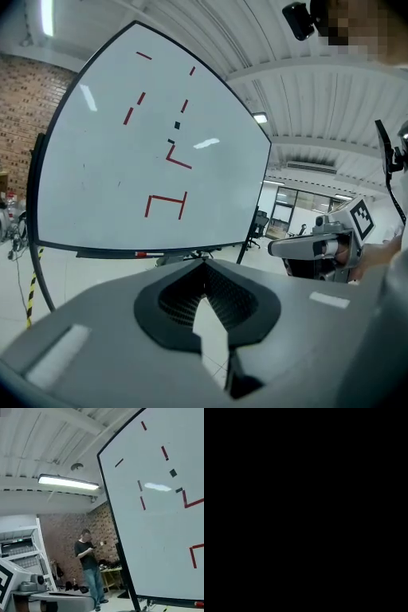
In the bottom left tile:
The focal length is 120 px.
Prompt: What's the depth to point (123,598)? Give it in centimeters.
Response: Maybe 232.8cm.

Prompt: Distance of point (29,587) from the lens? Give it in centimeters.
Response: Looks like 18.4cm.

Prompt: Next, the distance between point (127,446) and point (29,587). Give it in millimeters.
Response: 677mm

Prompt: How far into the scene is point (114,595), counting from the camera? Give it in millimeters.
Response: It's 2663mm away.

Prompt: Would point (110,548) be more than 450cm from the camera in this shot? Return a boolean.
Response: false

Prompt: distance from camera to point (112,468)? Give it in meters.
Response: Maybe 0.716m.

